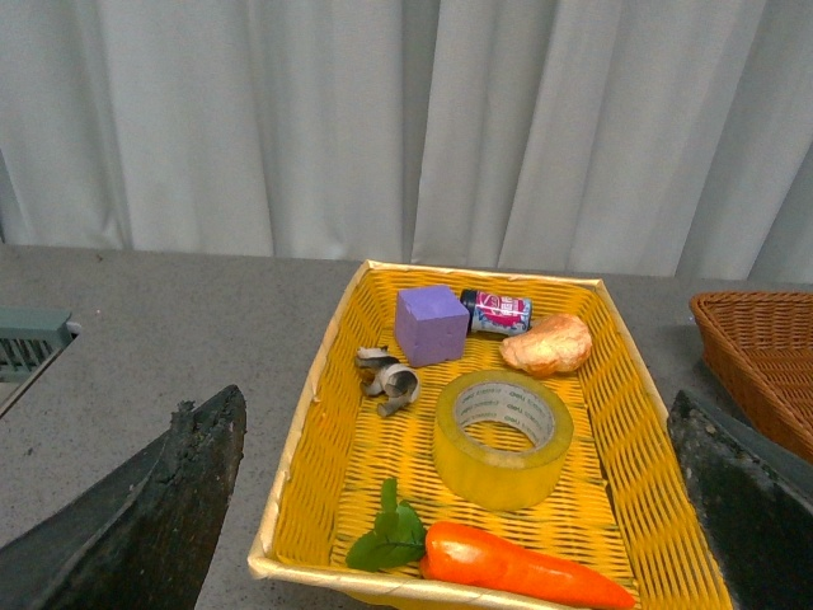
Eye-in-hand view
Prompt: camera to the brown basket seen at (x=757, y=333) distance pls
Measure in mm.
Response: About 579 mm.

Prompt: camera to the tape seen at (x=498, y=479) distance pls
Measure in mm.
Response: About 371 mm.

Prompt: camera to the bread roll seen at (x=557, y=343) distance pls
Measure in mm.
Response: About 495 mm.

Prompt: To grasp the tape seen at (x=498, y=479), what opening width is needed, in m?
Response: About 0.106 m.

